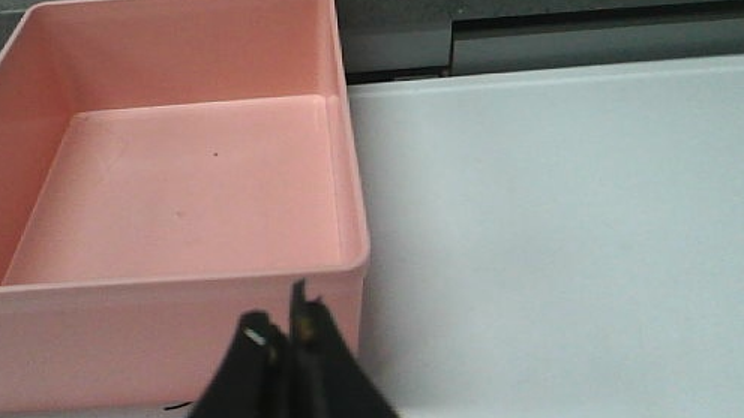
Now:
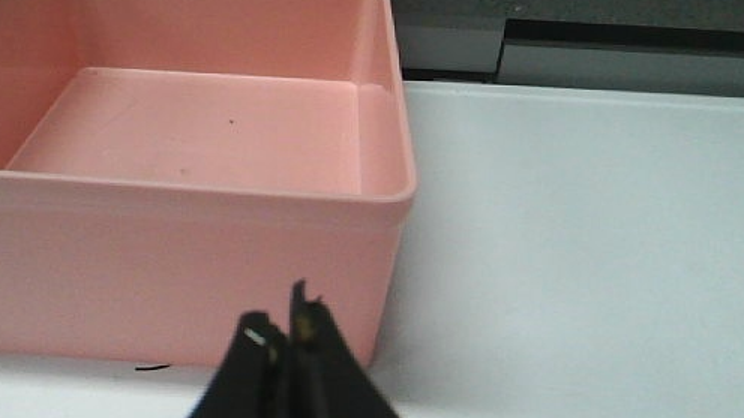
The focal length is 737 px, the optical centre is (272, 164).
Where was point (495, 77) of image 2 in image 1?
[450, 69]
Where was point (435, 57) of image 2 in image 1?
[392, 59]
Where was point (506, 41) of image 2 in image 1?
[455, 37]
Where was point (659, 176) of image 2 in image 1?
[597, 156]
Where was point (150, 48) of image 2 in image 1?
[133, 89]
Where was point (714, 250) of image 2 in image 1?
[644, 227]
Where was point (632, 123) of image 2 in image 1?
[574, 103]
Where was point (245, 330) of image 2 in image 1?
on the gripper
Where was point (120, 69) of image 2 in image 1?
[109, 111]
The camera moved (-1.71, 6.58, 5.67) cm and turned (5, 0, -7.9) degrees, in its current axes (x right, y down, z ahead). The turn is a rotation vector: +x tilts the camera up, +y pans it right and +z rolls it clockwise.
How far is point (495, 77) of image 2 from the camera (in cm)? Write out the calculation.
Match in image 1: (450, 69)
Lens distortion: small
With the camera's turn undone = (450, 69) rotated by (-5, 0, 7.9) degrees = (456, 159)
Disparity in y = 159 − 77 = 82 px
Pixels from centre = 159 − 164 = -5 px
Depth = (focal length × move down − pixels from centre × move ahead) ÷ disparity = (737 × 6.58 − (-5) × 5.67) ÷ 82 = (4849.46 − (-28.35)) ÷ 82 = 4877.81 ÷ 82 = 59.5 cm
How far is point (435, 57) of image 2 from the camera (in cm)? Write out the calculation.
Match in image 1: (392, 59)
Lens distortion: small
With the camera's turn undone = (392, 59) rotated by (-5, 0, 7.9) degrees = (400, 141)
Disparity in y = 141 − 57 = 84 px
Pixels from centre = 141 − 164 = -23 px
Depth = (focal length × move down − pixels from centre × move ahead) ÷ disparity = (737 × 6.58 − (-23) × 5.67) ÷ 84 = (4849.46 − (-130.41)) ÷ 84 = 4979.87 ÷ 84 = 59.3 cm
